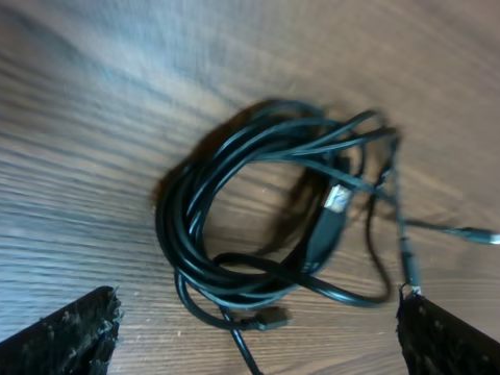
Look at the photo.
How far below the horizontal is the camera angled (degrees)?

56

